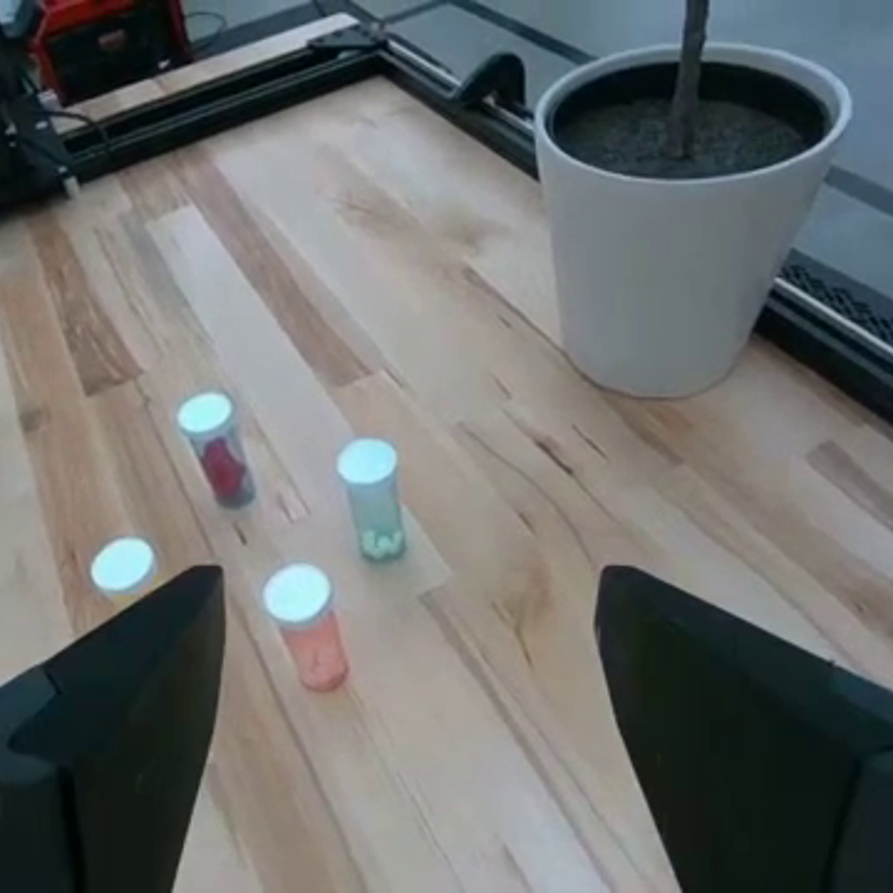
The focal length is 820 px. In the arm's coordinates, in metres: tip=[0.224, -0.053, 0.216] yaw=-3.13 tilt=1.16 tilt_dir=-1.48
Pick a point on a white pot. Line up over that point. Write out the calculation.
White pot: pixel (668, 246)
Going straight down, the gripper lands: below the image
Gap right in the image ≈ 0.118 m
Gap up in the image ≈ 0.250 m
Image right, in the arm's axes = (cos(yaw), sin(yaw)) = (cos(-3.13), sin(-3.13)) = (-1.000, -0.012)
Image up, in the arm's axes = (-sin(yaw), cos(yaw)) = (0.012, -1.000)
Move = gap right × image right + gap up × image up = 0.118 × (-1.000, -0.012) + 0.250 × (0.012, -1.000) = (-0.115, -0.251) m
Target = tip + move = (0.224, -0.053) + (-0.115, -0.251) = (0.109, -0.304) m
Distance to move = √((-0.115)² + (-0.251)²) = 0.276 m
Lined up before moving (within 0.02 m)? 0.276 ≥ 0.02, so no
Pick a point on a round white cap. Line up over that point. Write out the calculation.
Round white cap: pixel (127, 561)
Going straight down, the gripper lands: below the image
Gap right in the image ≈ -0.125 m
Gap up in the image ≈ 0.146 m
Image right, in the arm's axes = (cos(yaw), sin(yaw)) = (cos(-3.13), sin(-3.13)) = (-1.000, -0.012)
Image up, in the arm's axes = (-sin(yaw), cos(yaw)) = (0.012, -1.000)
Move = gap right × image right + gap up × image up = -0.125 × (-1.000, -0.012) + 0.146 × (0.012, -1.000) = (0.127, -0.144) m
Target = tip + move = (0.224, -0.053) + (0.127, -0.144) = (0.351, -0.197) m
Distance to move = √(0.127² + (-0.144)²) = 0.192 m
Lined up before moving (within 0.02 m)? 0.192 ≥ 0.02, so no
